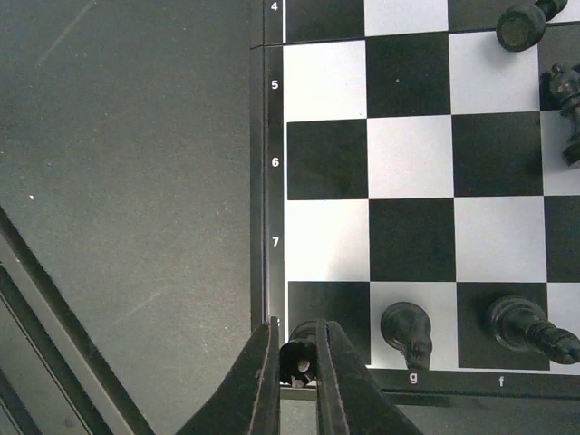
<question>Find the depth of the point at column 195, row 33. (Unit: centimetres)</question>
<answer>16.3cm</answer>
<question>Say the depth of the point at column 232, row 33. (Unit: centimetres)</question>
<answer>16.1cm</answer>
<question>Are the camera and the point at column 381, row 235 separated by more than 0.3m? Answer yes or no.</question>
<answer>no</answer>
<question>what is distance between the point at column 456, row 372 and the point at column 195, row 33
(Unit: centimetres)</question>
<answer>18.0cm</answer>
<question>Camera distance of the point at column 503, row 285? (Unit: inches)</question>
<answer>5.1in</answer>
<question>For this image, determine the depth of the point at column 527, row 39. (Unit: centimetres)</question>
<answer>12.3cm</answer>
